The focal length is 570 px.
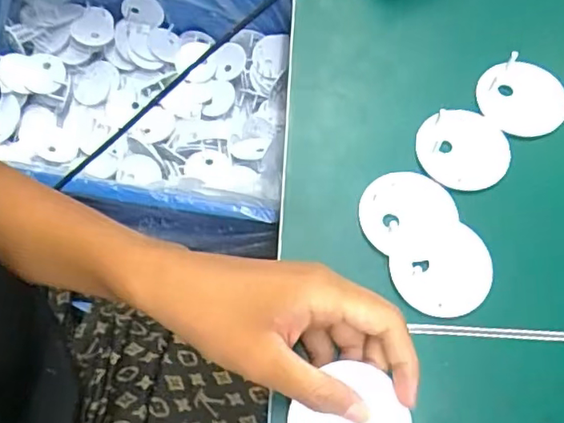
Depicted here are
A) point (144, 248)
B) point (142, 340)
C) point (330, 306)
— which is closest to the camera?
point (330, 306)

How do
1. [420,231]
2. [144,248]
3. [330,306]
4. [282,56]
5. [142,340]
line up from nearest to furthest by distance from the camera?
[330,306] → [144,248] → [420,231] → [142,340] → [282,56]

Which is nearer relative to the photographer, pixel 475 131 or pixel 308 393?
pixel 308 393

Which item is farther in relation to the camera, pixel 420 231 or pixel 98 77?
pixel 98 77

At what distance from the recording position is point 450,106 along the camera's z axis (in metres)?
0.408

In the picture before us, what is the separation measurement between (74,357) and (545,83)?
0.410 metres

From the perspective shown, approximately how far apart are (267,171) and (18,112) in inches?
16.59

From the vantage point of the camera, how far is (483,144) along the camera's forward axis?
39.9cm

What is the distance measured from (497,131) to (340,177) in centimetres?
11.6

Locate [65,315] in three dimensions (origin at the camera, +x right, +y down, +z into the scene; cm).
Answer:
(-18.6, 8.9, 49.3)

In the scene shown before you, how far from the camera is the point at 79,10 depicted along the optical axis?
82.9 cm

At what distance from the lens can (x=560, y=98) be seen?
0.406 m

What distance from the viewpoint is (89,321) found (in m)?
0.474

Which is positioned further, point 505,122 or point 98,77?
point 98,77

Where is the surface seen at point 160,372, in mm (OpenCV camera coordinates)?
(-98, 129, 462)

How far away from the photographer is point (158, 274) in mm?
307

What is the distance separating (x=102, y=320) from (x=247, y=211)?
0.545 ft

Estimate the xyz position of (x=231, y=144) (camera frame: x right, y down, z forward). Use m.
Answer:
(-0.072, -0.094, 0.808)

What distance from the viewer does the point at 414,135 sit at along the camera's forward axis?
399 mm

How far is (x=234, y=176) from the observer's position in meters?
0.758

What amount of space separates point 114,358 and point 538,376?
315 mm

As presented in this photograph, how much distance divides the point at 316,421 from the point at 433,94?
242 millimetres

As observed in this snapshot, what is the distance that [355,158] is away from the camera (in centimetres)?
39.8
